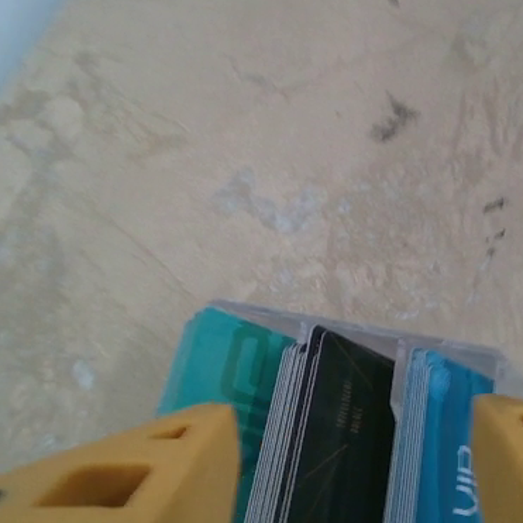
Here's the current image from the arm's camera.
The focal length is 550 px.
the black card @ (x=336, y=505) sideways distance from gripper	Left: 0.003 metres
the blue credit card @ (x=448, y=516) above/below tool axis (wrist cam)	Down: 0.082 metres
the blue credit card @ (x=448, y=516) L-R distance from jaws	Right: 0.031 metres
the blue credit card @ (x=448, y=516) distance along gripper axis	0.040 metres
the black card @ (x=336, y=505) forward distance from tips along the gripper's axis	0.039 metres
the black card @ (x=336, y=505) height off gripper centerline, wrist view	Down: 0.075 metres
